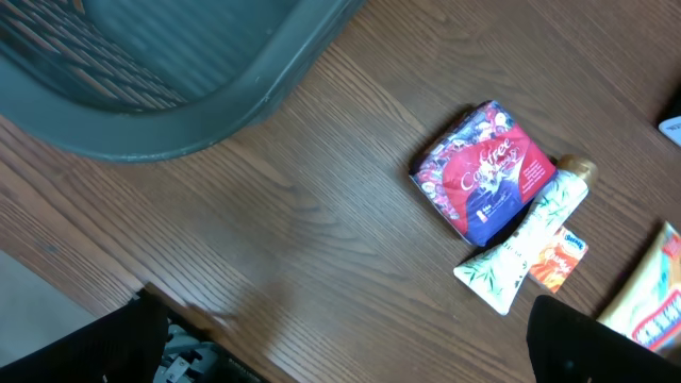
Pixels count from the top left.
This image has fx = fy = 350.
closer to fingertips, the orange packet near (564, 251) vs the tube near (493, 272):
tube
